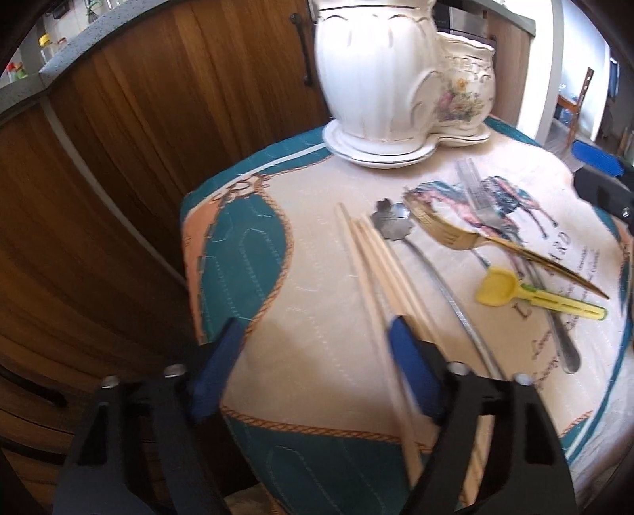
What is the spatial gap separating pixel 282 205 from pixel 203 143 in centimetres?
30.7

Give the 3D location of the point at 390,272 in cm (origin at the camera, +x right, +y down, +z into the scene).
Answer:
(4.4, 0.7, 13.6)

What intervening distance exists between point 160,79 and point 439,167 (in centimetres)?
40.7

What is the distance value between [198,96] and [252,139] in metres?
0.136

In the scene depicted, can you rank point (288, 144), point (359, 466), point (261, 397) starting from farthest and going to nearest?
1. point (288, 144)
2. point (261, 397)
3. point (359, 466)

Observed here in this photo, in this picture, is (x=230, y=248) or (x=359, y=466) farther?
(x=230, y=248)

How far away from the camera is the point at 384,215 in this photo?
155mm

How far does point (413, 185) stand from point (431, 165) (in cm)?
3.5

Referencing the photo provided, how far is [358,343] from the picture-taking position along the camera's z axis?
0.117 m

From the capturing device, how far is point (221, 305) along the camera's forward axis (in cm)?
13.8

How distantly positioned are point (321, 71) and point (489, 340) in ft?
0.653

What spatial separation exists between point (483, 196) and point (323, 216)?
0.133m

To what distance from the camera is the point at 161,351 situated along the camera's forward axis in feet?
1.109

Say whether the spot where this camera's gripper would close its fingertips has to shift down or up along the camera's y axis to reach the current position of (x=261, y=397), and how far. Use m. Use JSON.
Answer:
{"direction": "down", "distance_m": 0.034}

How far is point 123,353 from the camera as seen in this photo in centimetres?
23.8

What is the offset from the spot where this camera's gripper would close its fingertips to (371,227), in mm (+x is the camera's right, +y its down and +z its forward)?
(38, -56, 26)

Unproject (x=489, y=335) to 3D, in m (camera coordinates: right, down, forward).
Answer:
(0.097, 0.042, 0.104)

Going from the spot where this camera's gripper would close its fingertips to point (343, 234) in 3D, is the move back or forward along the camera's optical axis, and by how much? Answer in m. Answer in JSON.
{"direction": "forward", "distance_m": 0.026}

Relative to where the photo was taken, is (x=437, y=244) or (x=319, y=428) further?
(x=437, y=244)

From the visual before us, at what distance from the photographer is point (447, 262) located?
0.439 ft

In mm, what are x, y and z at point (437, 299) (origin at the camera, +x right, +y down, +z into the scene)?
(69, 22, 122)

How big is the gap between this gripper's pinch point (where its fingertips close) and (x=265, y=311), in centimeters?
2.7

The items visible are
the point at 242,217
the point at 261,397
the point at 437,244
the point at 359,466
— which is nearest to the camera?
the point at 359,466

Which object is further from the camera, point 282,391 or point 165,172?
point 165,172

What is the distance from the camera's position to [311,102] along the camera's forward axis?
397mm

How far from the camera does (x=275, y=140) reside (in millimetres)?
431

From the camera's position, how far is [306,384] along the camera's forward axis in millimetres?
108
